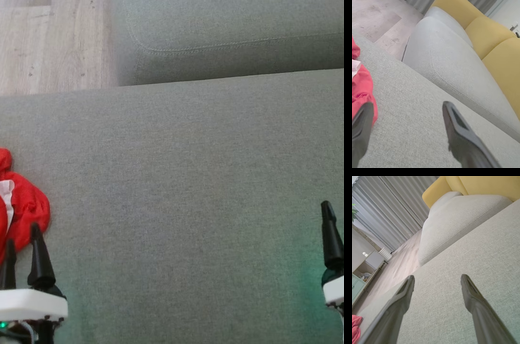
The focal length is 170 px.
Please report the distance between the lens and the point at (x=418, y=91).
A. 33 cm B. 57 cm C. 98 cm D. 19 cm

A. 33 cm

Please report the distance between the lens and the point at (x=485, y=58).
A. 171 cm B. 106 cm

A. 171 cm

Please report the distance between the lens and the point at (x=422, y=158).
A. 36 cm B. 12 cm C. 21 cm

C. 21 cm

